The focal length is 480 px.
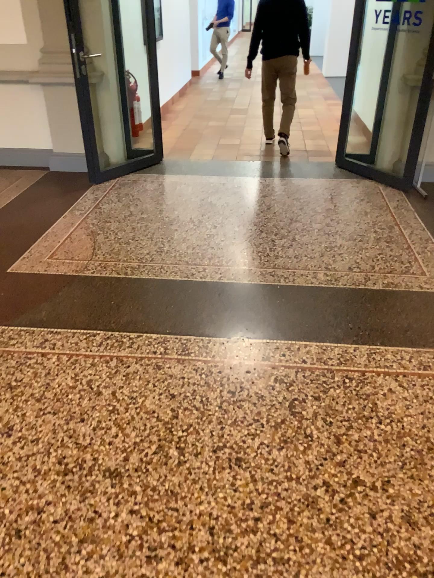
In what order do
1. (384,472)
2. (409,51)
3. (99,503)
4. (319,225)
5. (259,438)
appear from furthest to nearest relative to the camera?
(409,51) → (319,225) → (259,438) → (384,472) → (99,503)

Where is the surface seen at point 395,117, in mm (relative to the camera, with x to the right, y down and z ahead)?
(1622, -1495, 4320)

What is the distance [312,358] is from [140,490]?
988 mm

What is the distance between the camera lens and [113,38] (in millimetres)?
4367

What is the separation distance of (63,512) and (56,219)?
2.56m

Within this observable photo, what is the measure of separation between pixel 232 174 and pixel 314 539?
142 inches

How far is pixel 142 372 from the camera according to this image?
2.13 m

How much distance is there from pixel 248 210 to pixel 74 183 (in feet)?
5.62

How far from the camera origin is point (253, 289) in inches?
109

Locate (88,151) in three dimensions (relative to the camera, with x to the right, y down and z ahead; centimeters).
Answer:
(-114, -117, 427)

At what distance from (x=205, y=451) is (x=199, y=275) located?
4.34 ft

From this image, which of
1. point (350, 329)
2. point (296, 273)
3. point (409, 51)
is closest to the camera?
point (350, 329)

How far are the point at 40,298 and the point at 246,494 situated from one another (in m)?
1.66

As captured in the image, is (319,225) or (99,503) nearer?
(99,503)

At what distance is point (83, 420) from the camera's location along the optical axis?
1.89 m

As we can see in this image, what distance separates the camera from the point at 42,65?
438cm

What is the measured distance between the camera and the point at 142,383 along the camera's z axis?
207 cm

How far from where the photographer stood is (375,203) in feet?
13.0

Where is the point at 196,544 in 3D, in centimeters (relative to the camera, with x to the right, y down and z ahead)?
(-6, 80, 146)

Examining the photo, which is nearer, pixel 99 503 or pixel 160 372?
pixel 99 503

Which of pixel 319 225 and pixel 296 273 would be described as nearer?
pixel 296 273

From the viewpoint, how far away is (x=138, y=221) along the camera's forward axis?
3.62 m

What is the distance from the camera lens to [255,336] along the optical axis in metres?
2.36
